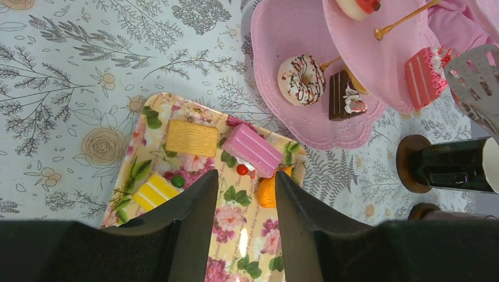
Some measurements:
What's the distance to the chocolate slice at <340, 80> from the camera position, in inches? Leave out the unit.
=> 14.7
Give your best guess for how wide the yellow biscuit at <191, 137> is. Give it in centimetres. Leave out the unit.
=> 3.4
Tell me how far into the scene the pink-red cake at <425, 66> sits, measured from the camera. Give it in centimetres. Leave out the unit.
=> 28.9
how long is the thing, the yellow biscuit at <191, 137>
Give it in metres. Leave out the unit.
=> 0.055
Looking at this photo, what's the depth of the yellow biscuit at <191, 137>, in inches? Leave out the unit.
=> 11.0
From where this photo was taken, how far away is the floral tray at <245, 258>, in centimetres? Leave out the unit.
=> 30.1
